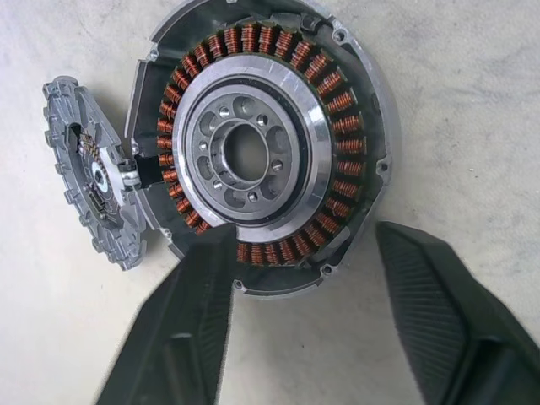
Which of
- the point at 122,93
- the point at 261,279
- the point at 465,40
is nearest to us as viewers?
the point at 465,40

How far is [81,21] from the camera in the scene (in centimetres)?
15.8

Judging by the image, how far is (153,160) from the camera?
139mm

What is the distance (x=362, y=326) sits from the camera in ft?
0.396

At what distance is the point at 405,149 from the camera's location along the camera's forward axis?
3.93 inches

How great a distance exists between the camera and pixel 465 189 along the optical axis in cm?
9.6

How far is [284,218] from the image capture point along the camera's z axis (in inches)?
4.37

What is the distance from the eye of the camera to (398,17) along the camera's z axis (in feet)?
0.301

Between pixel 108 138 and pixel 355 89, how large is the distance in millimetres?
106

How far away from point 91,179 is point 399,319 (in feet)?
0.515

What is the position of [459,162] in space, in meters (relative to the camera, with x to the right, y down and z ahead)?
(0.054, -0.013, 0.095)

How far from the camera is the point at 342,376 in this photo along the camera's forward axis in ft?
0.430

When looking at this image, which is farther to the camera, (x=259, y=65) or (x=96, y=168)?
(x=96, y=168)

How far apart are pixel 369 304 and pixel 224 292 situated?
2.35 inches

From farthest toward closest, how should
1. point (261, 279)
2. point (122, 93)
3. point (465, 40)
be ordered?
point (122, 93), point (261, 279), point (465, 40)

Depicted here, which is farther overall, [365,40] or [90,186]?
[90,186]

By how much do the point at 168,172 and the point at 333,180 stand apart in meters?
0.071

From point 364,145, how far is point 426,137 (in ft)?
0.059

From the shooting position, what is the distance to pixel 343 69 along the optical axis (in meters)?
0.098

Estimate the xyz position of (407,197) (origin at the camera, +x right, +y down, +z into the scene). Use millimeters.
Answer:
(42, -2, 103)

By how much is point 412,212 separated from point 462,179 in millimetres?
17

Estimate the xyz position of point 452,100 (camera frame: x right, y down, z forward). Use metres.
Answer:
(0.050, -0.029, 0.092)

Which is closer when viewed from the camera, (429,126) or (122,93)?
(429,126)
